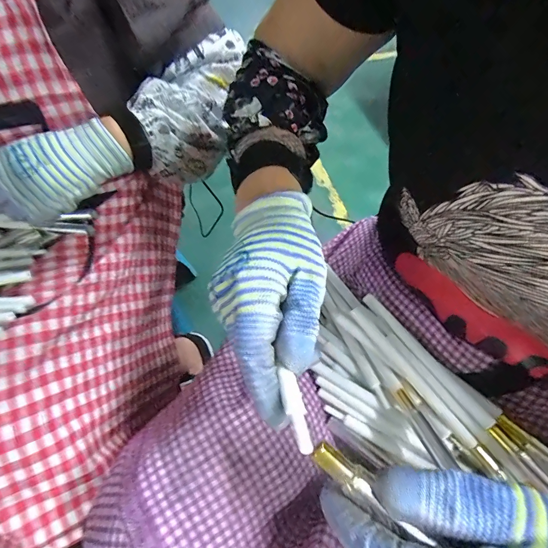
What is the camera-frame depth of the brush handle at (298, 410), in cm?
17.3
